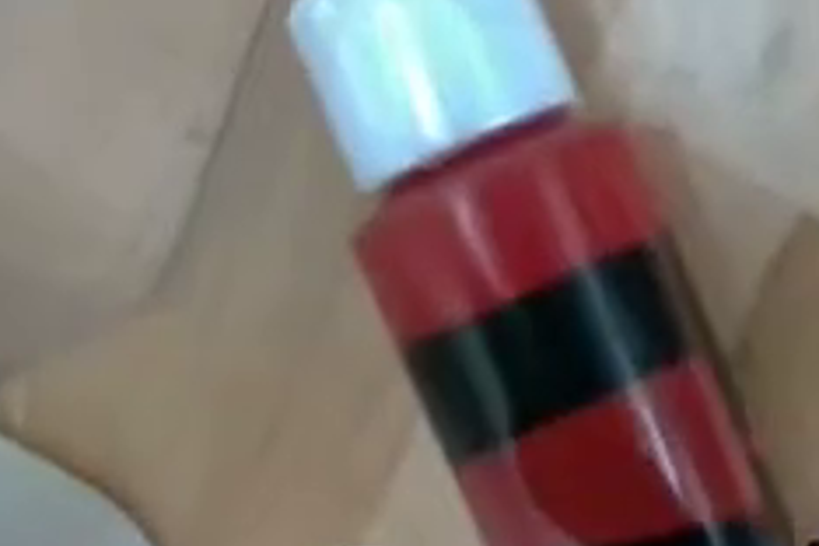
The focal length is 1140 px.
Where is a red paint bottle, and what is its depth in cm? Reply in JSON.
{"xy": [568, 425], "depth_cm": 12.0}
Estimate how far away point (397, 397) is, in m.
0.16
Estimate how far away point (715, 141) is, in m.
0.14
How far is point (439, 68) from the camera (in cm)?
11.9
